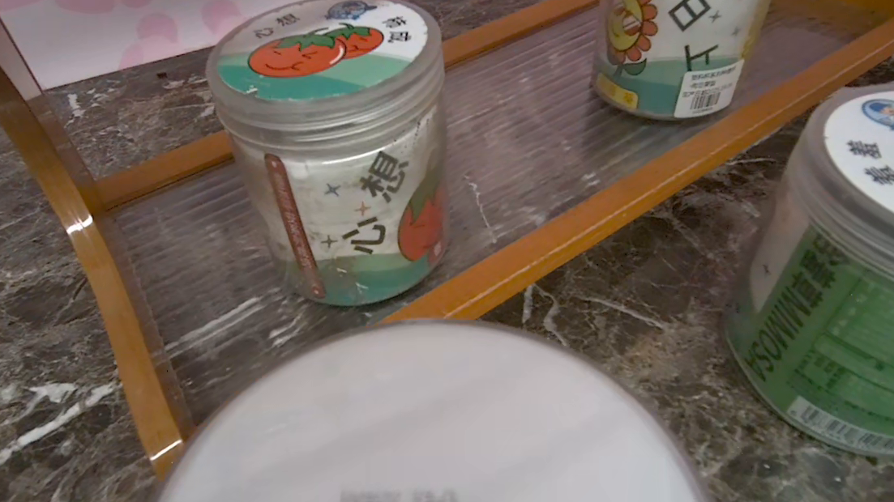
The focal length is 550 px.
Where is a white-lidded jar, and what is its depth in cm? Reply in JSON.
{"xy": [327, 74], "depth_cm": 17.7}
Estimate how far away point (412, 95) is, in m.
0.18
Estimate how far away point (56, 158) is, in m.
0.20
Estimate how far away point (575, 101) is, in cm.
33.1
